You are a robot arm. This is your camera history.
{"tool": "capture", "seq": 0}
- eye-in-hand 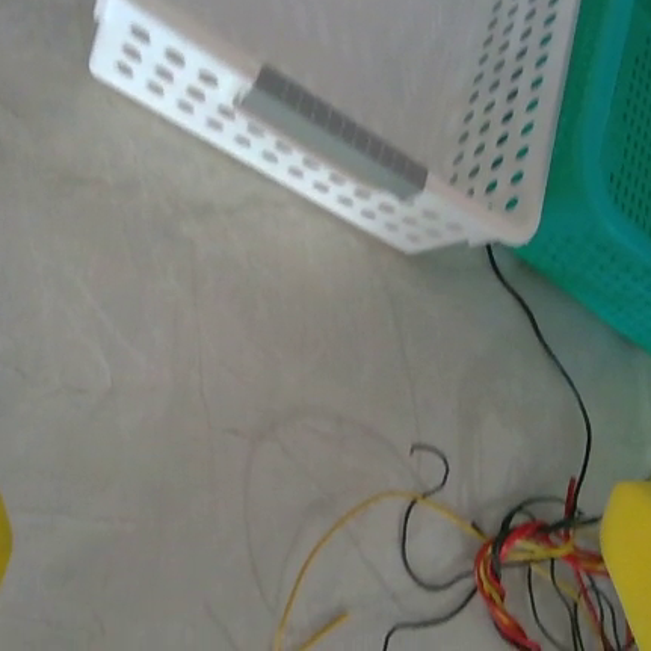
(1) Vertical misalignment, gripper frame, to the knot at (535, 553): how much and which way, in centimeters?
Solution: down: 19.4 centimeters
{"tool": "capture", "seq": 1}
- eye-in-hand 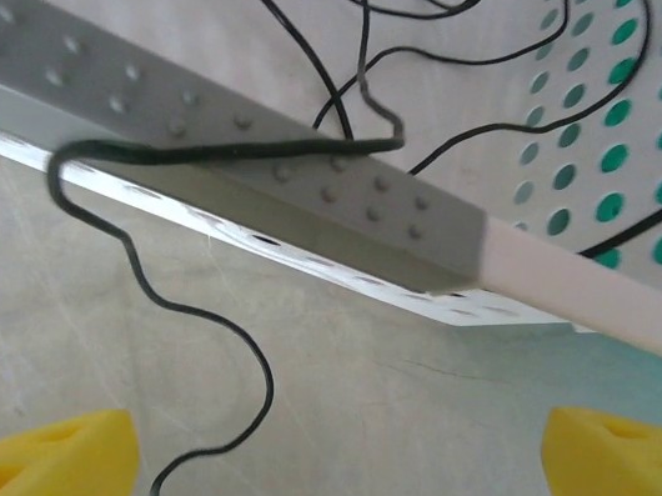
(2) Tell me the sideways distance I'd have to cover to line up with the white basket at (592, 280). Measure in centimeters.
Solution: right: 3.8 centimeters
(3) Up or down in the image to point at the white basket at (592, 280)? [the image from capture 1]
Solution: up
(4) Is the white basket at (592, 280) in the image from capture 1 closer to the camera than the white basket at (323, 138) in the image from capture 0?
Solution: yes
